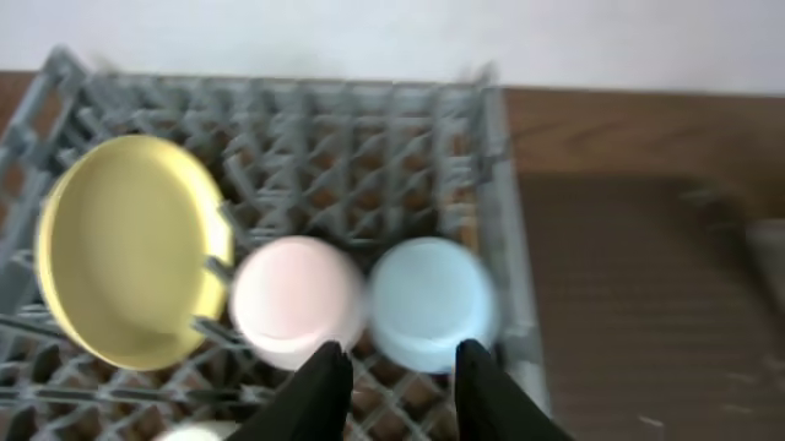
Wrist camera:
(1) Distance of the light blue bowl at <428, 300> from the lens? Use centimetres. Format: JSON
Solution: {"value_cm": 32.3}
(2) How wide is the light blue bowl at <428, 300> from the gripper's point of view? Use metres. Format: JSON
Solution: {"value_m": 0.105}
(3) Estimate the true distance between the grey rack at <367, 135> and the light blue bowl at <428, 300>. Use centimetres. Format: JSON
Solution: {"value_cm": 26.1}
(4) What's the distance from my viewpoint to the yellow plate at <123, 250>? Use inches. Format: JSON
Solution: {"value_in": 12.3}
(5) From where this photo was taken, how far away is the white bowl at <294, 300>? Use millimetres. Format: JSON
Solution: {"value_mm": 322}
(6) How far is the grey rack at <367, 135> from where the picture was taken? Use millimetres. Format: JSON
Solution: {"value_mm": 507}
